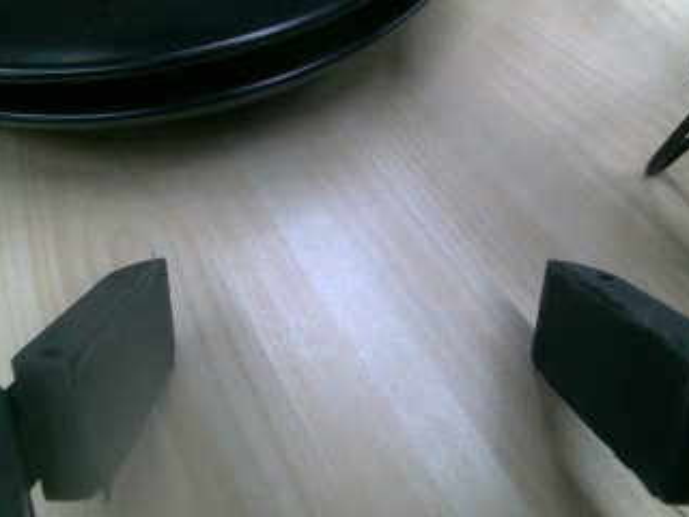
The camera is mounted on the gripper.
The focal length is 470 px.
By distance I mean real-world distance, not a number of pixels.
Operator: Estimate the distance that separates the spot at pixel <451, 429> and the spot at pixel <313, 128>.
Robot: 0.09 m
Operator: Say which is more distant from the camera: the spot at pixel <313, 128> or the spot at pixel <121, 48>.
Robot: the spot at pixel <313, 128>
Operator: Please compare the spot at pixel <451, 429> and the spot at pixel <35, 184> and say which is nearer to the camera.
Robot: the spot at pixel <451, 429>
